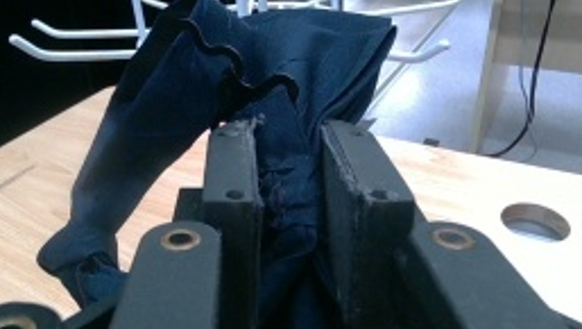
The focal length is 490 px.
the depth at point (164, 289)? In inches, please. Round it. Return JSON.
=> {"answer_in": 2}
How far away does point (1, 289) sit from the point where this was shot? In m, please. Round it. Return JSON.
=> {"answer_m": 0.37}
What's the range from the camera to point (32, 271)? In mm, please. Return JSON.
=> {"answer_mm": 384}
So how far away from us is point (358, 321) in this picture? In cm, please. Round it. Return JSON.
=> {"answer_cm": 8}
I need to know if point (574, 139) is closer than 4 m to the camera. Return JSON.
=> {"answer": true}
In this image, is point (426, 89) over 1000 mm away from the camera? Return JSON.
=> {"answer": true}
